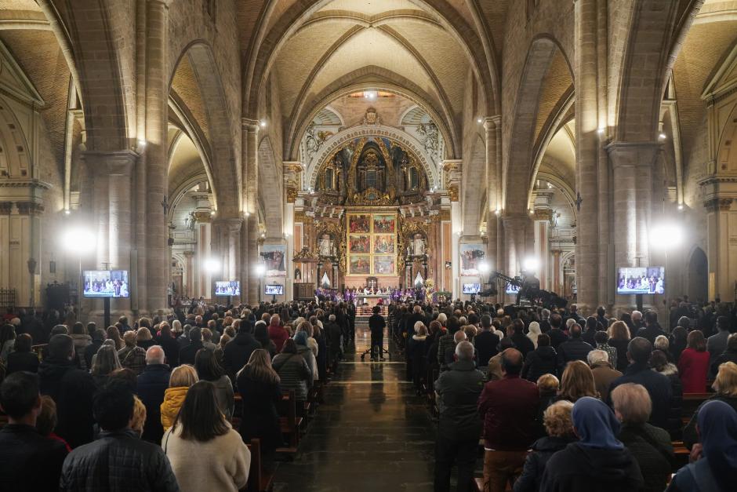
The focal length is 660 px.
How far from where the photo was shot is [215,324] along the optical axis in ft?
36.3

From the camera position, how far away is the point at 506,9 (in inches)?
896

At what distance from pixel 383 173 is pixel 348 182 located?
2.42 meters

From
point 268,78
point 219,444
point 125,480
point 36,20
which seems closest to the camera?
point 125,480

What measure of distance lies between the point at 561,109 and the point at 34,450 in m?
21.9

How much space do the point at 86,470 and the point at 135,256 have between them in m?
10.8

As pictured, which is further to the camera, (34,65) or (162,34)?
(34,65)

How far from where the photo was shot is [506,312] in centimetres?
1534

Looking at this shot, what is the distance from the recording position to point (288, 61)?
3130 cm

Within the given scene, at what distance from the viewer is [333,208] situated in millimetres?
44062

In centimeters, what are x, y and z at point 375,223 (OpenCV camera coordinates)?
(51, -155, 4512)

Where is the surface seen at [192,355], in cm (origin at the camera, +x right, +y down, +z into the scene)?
(-203, 127, 766)

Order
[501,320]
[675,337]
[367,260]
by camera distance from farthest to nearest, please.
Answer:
1. [367,260]
2. [501,320]
3. [675,337]

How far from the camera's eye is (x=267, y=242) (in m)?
33.8

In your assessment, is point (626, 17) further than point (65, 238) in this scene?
No

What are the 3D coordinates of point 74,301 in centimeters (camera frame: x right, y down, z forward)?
(-955, 181, 2148)

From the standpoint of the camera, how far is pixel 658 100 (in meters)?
12.7

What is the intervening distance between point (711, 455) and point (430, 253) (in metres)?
39.6

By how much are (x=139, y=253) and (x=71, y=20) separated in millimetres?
4508

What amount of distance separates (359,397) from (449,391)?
6.15 meters

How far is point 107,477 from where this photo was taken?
2902 millimetres

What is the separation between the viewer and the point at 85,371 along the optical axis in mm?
5105

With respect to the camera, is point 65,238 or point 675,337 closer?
point 675,337
